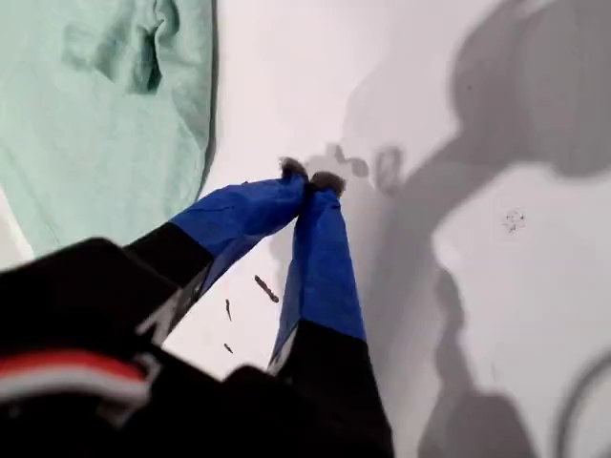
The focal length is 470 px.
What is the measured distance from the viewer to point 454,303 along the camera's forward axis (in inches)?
6.23

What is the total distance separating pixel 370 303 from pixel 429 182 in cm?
5.3

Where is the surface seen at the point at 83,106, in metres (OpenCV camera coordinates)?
(-0.130, -0.073, 0.281)

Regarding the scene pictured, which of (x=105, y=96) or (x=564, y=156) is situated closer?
(x=564, y=156)

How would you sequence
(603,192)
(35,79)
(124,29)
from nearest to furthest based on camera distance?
(603,192) → (124,29) → (35,79)

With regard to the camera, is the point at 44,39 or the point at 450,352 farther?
the point at 44,39

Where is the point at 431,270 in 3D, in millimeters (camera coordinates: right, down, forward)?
(45, 14, 161)

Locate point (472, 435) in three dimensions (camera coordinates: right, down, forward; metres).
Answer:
(0.058, 0.071, 0.163)

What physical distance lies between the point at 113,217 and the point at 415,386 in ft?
0.654

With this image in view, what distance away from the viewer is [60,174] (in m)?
0.312

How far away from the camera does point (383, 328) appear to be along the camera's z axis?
178 mm

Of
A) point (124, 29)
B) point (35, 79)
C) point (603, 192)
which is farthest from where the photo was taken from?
point (35, 79)

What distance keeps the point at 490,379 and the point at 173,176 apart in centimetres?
17.3

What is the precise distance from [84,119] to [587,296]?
0.892 ft

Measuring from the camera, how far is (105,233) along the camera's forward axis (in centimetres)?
28.8

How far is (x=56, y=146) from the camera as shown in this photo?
0.309m

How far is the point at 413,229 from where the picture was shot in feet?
0.534

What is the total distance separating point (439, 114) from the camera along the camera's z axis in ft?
0.493

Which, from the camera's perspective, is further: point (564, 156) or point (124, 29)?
point (124, 29)

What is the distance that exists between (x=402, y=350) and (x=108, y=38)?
0.210 meters

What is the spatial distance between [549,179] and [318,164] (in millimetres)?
82

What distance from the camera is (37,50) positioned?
0.302 metres

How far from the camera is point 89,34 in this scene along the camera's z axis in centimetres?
25.7
